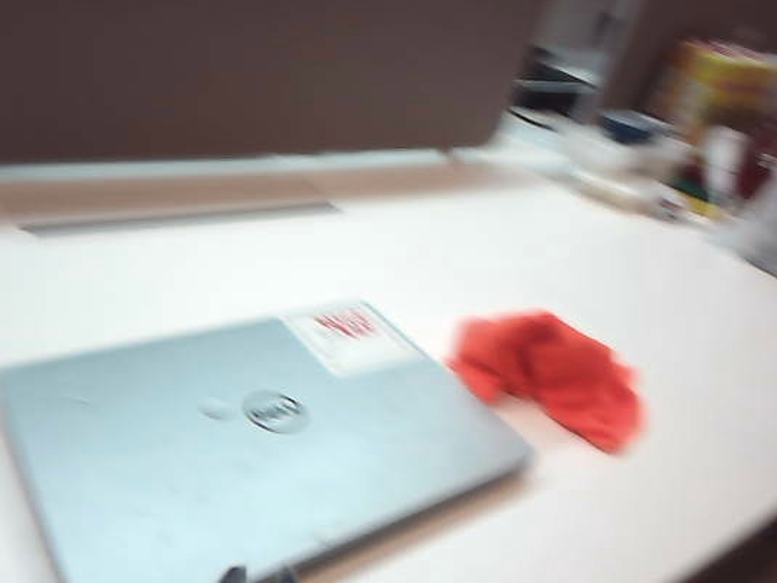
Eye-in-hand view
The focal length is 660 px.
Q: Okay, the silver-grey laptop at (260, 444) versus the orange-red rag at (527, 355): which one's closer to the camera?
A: the silver-grey laptop
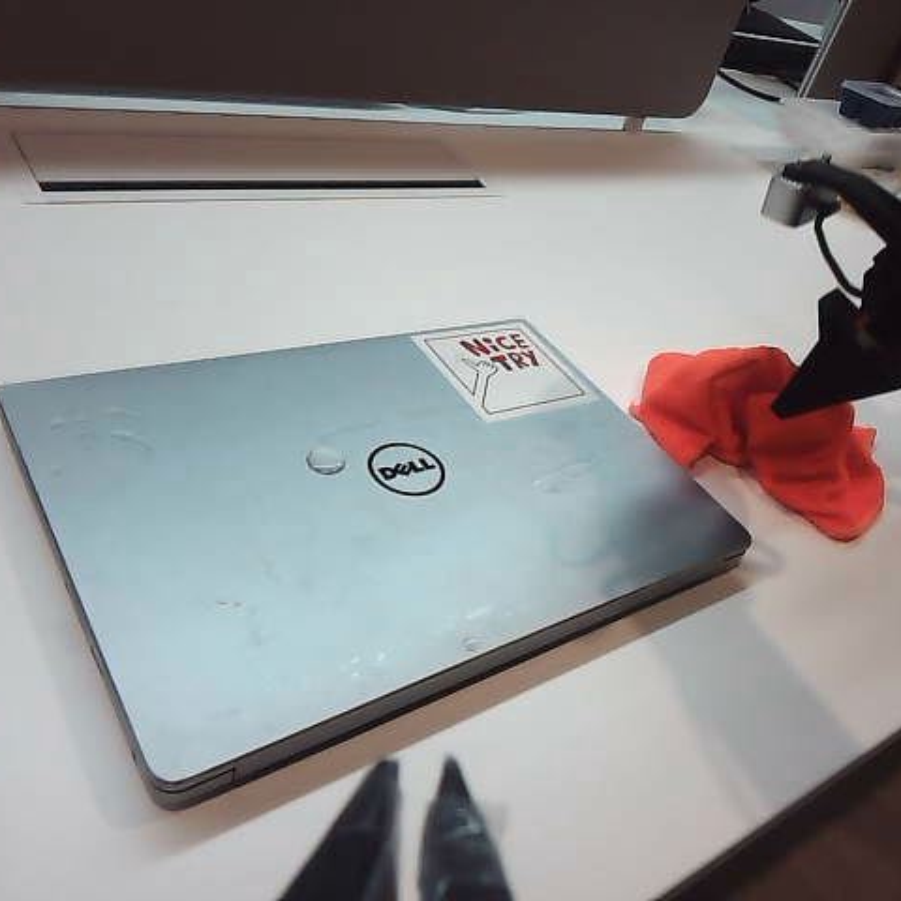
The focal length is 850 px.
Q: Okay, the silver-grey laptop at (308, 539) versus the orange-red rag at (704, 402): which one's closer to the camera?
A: the silver-grey laptop
